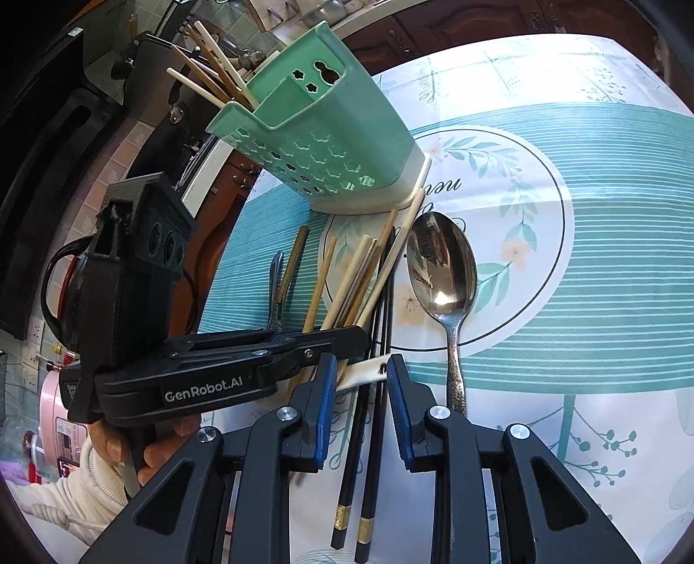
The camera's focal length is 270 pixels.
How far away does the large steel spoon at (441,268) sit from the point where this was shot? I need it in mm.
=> 138 millimeters
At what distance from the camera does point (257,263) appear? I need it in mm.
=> 301 millimeters
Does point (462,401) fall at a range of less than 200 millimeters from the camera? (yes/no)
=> yes
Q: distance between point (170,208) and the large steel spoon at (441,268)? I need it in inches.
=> 6.0 inches
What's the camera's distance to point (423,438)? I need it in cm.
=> 7.2 centimeters
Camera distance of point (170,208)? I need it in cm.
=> 11.4 centimeters
